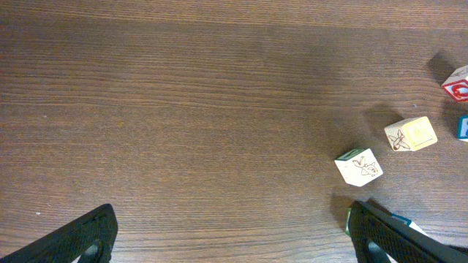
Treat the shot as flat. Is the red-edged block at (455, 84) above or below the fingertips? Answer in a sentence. In the shot, the red-edged block at (455, 84) is above the fingertips.
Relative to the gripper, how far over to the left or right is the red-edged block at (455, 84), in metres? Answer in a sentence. Seen from the wrist camera, the red-edged block at (455, 84) is offset from the fingertips by 0.258 metres to the right.
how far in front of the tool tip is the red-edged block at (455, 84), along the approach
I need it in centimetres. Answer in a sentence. Projected onto the approach axis, the distance from the fingertips to the red-edged block at (455, 84) comes to 20.1 centimetres.
